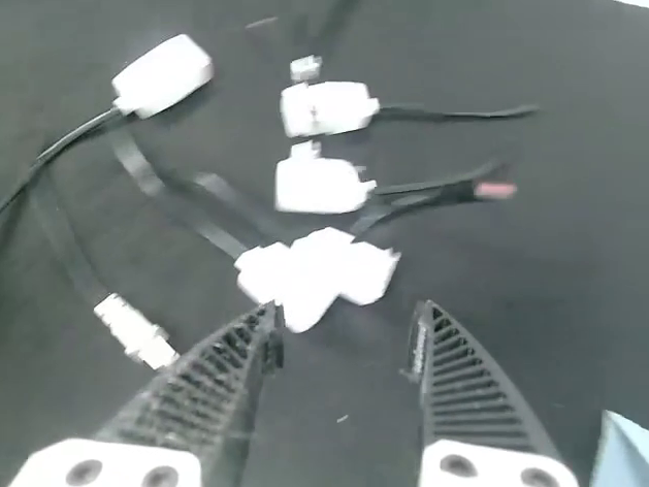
Query: What is the depth value of the white adapter seen at [160, 74] in cm? Digits only.
Result: 29.7
Query: Work out how much farther the surface at [412, 163] lies from the camera than the loose plug seen at [134, 329] does. (in cm) Digits only.
Result: 5.5
Query: What distance separates the white blocks seen at [317, 185] from the camera in cm? Digits only.
Result: 29.5
Query: ok so the surface at [130, 323] and the surface at [382, 133], which one is further away from the camera in this shot
Result: surface at [382, 133]
Query: Check whether the distance from the camera to the surface at [14, 57] is below 50 cm.
Result: Yes
Query: Say whether the surface at [491, 239] is located less than 70 cm from the camera that shot this.
Result: Yes
Query: what is distance between the white adapter seen at [160, 74] and the surface at [433, 165]
(in cm) Digits only.
Result: 18.9
